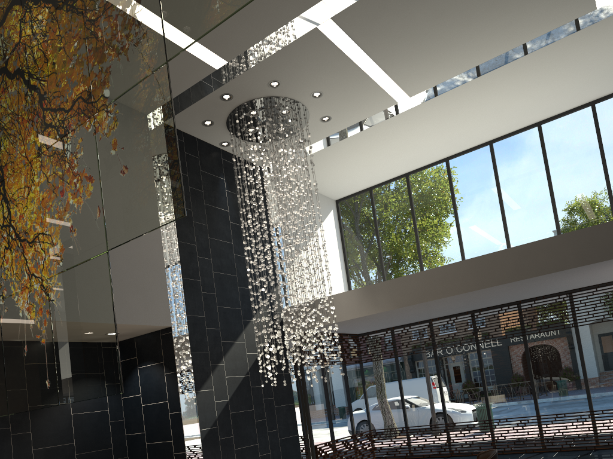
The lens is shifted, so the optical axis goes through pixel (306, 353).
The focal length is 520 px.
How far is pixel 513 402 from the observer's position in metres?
9.65

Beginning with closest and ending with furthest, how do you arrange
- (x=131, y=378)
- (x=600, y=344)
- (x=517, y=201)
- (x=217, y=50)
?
(x=217, y=50)
(x=131, y=378)
(x=600, y=344)
(x=517, y=201)

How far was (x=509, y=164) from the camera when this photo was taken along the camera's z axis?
9671 millimetres

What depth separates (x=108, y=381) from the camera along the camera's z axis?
2038mm

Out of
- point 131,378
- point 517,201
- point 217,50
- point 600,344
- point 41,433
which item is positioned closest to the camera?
point 217,50

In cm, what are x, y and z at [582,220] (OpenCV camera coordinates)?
(480, -231, 899)

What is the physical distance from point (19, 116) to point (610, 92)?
9586 mm

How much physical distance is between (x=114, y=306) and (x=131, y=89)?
0.82 metres

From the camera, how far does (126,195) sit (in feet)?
6.45

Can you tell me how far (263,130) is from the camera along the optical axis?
8367 millimetres

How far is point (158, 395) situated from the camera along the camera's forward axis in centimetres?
741

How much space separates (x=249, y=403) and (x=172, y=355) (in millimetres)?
1646

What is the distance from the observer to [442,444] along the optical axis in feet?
34.2

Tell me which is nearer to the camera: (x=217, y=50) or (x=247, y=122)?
(x=217, y=50)

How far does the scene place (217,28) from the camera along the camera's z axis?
19.7 ft

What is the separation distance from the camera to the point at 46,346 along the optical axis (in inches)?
90.3

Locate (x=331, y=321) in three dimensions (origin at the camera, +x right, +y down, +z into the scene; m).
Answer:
(0.45, -0.56, 9.19)

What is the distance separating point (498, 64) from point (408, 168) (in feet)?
10.7

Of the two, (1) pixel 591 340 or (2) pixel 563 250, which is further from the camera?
(1) pixel 591 340

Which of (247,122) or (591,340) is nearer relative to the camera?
(247,122)

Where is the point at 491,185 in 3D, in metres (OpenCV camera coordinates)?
(3.54, -3.21, 9.86)

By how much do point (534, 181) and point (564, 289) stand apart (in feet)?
6.96

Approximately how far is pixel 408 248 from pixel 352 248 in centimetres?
134
